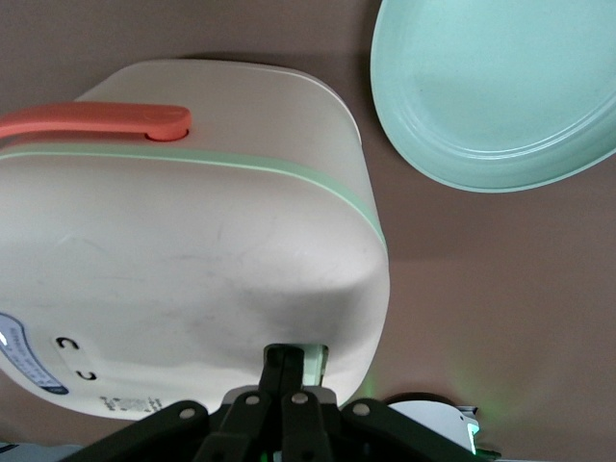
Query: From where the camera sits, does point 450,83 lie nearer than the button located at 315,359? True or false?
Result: False
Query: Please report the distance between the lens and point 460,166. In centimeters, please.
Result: 28.4 cm
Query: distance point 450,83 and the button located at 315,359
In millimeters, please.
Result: 210 mm
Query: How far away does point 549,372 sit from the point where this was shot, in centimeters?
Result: 49.3 cm
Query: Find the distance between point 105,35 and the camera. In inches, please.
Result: 9.7 in
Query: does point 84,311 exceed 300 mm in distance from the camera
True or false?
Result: False
